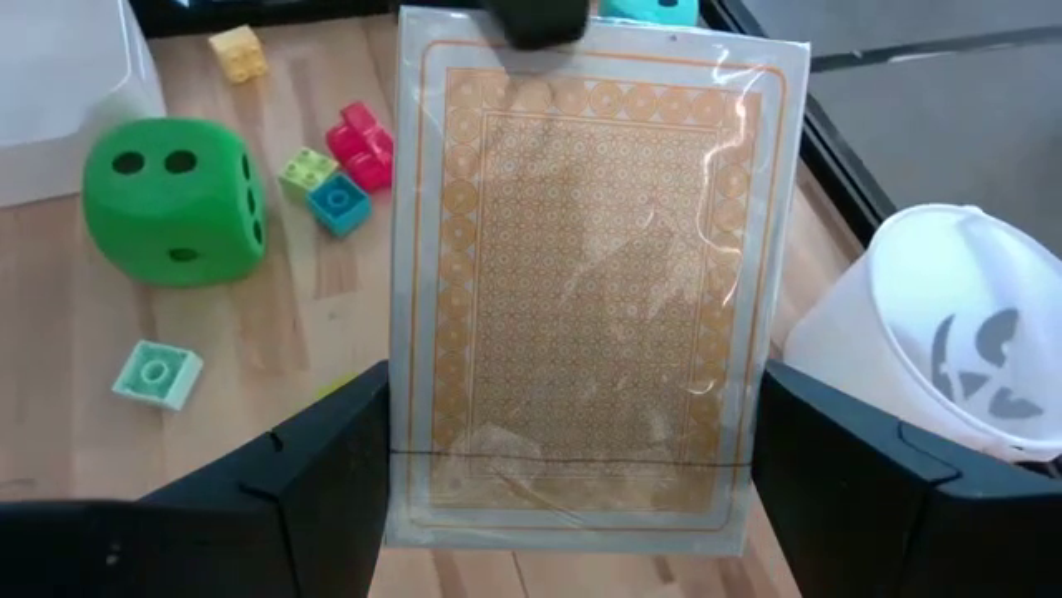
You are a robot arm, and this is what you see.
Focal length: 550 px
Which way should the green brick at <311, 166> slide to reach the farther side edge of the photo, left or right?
right

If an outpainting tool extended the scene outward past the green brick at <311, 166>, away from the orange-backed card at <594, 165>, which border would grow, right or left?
left

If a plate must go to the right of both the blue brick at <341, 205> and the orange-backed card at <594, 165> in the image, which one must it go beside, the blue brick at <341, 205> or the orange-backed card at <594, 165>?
the orange-backed card

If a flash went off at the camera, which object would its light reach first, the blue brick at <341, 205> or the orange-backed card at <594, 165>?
the orange-backed card

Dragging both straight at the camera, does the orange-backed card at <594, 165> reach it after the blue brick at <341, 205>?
no

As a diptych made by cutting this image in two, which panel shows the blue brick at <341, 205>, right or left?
left

